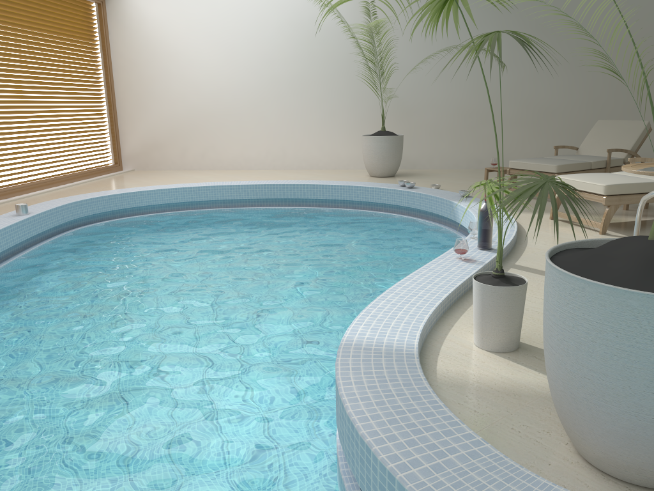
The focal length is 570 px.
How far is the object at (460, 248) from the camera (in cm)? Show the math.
Edges: (461, 238), (461, 259)
Real size: about 14.3 cm
Size in pixels = 259 - 238 = 21 px
Distance from the camera = focal length * real size / size in pixels = 570 * 14.3 / 21 = 388.1 cm
